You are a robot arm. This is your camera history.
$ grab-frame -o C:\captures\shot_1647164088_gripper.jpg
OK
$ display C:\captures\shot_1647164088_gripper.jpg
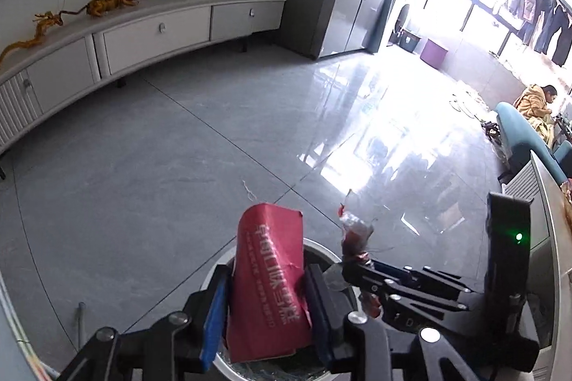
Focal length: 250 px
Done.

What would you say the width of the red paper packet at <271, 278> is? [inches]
1.2 inches
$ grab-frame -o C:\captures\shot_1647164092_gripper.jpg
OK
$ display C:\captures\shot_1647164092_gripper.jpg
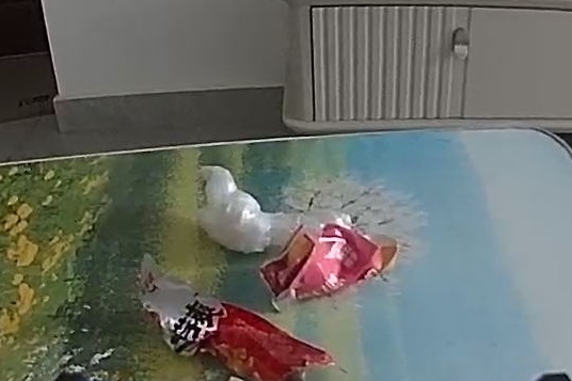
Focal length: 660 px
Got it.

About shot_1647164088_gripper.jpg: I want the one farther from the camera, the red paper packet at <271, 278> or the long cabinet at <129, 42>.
the long cabinet
